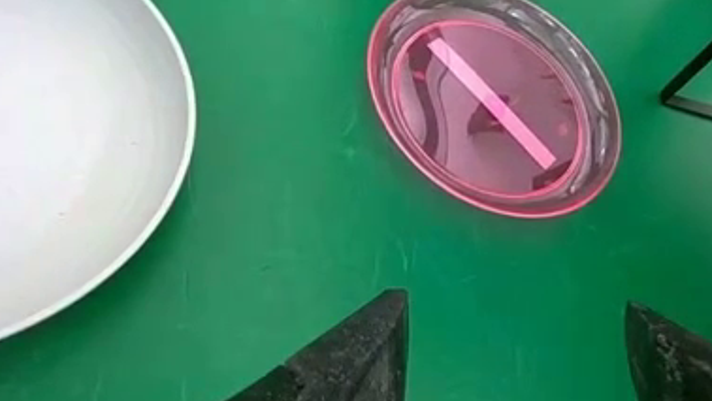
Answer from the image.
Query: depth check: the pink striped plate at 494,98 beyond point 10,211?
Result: Yes
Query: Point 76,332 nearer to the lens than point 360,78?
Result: Yes
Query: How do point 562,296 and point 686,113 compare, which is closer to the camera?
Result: point 562,296
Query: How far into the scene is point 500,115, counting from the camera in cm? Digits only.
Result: 33.9
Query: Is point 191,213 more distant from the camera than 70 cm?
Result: No
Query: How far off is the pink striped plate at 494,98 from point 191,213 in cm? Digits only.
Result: 17.5
